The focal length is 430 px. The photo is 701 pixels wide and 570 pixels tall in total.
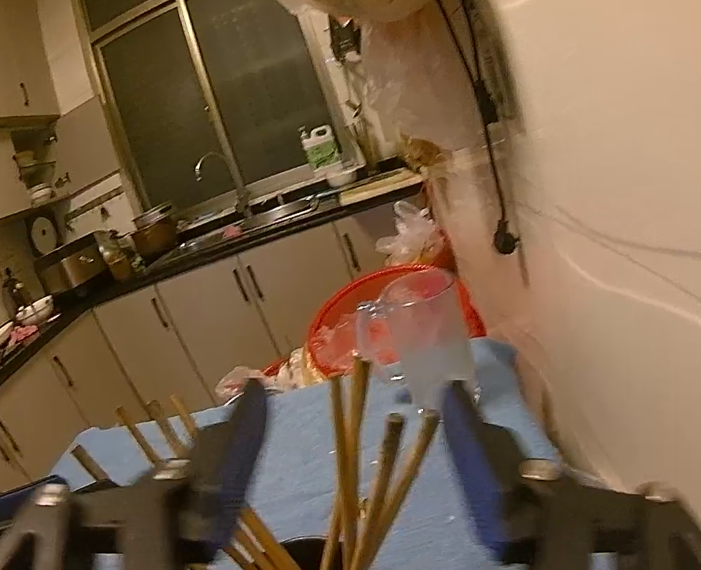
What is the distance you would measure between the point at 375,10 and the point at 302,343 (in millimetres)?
1308

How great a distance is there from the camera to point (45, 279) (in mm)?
1464

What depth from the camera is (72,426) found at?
1229mm

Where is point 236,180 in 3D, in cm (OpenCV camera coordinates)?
(-55.4, -50.8, 197.3)

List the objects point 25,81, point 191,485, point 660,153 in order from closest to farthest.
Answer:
1. point 191,485
2. point 660,153
3. point 25,81

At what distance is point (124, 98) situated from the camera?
1.838 m

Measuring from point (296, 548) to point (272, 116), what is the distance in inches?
78.57

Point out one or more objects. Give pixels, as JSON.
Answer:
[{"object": "chopsticks", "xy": [345, 488]}]

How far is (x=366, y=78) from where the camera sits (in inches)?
22.89

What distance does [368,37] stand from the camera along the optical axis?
0.550 meters

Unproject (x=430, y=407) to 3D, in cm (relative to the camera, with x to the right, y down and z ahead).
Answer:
(8.9, 13.7, 45.5)

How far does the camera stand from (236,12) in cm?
172.7

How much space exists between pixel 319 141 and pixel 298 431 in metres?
1.630

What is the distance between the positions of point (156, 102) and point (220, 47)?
0.427 m

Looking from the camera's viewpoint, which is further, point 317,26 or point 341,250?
point 317,26

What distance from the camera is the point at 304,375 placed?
2.949 feet

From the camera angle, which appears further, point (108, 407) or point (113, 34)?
point (113, 34)

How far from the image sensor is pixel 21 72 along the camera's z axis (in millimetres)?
1411
